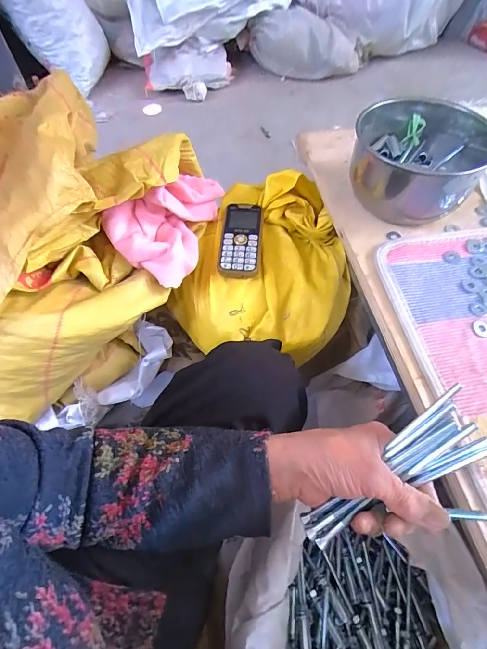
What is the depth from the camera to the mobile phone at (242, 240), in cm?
50.9
